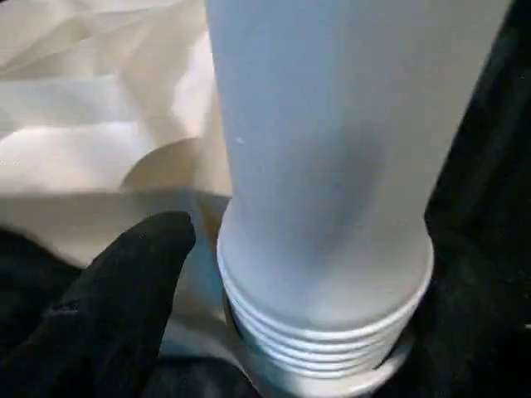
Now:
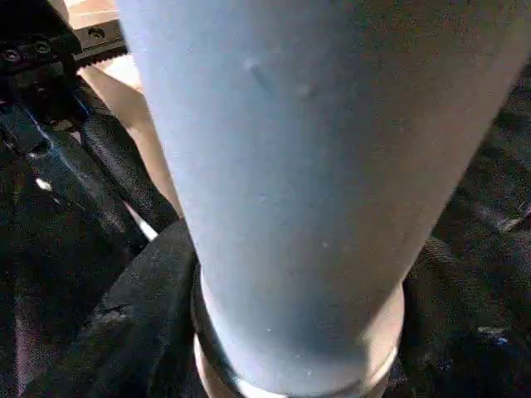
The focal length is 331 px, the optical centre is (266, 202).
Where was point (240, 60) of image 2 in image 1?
moved
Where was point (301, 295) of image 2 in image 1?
moved
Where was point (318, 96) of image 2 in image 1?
moved
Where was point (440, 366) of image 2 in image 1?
on the gripper
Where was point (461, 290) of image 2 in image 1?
on the gripper
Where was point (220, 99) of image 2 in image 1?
out of view
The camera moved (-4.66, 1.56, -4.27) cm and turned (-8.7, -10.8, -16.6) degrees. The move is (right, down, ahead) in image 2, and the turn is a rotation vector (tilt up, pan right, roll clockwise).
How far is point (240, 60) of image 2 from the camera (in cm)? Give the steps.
Same point in image 1: it moved, so can't triangulate
Estimated depth ~ 3.9 cm
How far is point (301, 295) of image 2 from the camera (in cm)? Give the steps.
Same point in image 1: it moved, so can't triangulate
Estimated depth ~ 6.3 cm
